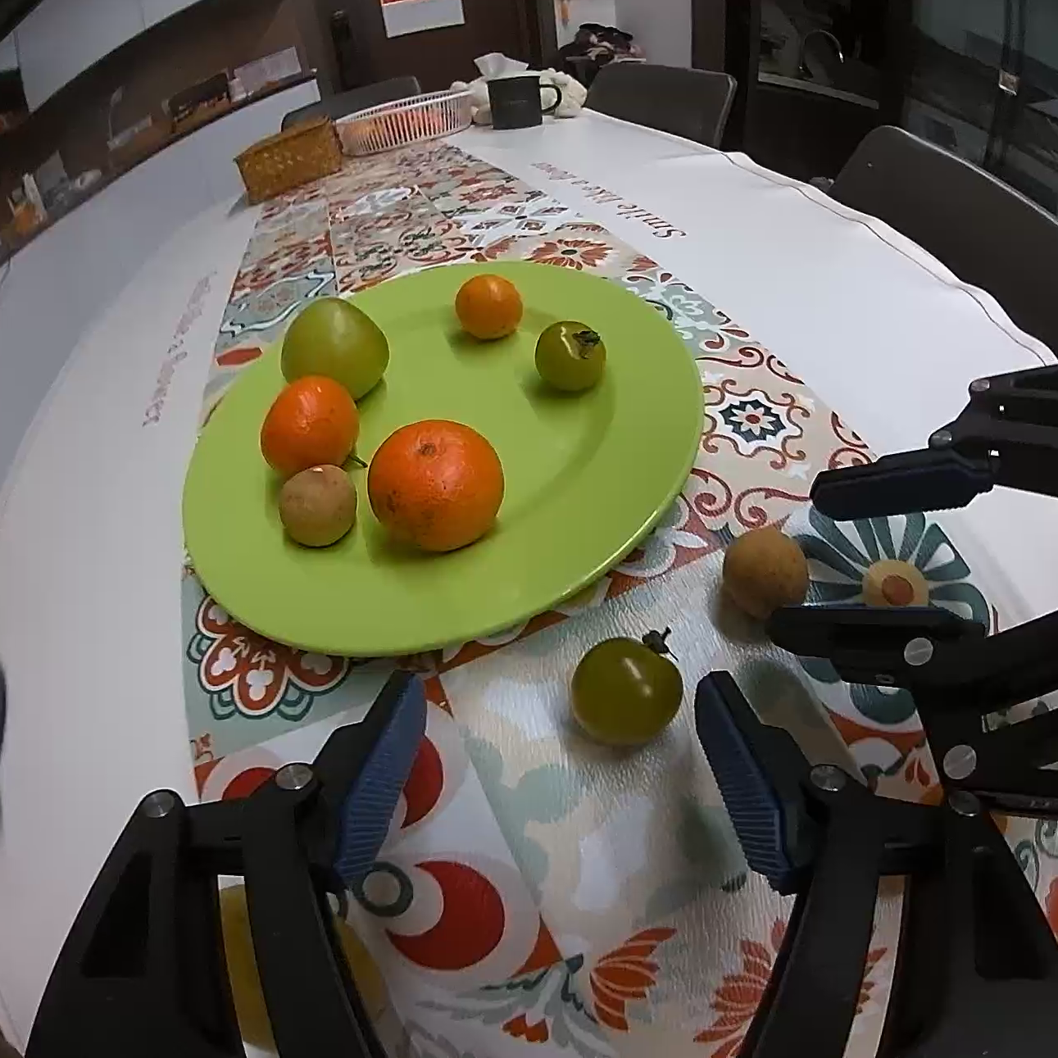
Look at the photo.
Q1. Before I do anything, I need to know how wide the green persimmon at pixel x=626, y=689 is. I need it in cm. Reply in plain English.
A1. The physical width of the green persimmon at pixel x=626, y=689 comes out to 2.9 cm.

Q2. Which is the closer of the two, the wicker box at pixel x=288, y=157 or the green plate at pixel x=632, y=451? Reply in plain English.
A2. Between the wicker box at pixel x=288, y=157 and the green plate at pixel x=632, y=451, the one closer to the camera is the green plate.

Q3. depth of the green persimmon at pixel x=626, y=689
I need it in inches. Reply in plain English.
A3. The green persimmon at pixel x=626, y=689 has a depth from the camera of 4.6 in.

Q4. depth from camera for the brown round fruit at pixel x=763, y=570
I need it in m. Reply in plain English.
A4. The brown round fruit at pixel x=763, y=570 sits 0.132 m from the camera.

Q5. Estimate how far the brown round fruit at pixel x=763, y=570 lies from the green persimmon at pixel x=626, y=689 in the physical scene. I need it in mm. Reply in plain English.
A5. Measured point to point, the green persimmon at pixel x=626, y=689 and the brown round fruit at pixel x=763, y=570 are 52 mm apart.

